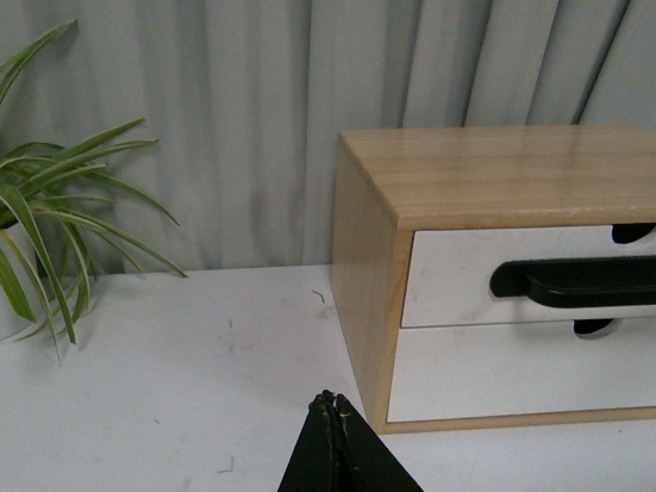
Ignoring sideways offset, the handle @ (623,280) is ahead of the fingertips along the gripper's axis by 8.1 inches.
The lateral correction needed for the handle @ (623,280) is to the right.
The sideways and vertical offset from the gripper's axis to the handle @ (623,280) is 9.1 inches right and 3.3 inches down.
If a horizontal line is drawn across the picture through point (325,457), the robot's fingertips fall above it.
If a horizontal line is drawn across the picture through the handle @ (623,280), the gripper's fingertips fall below it.
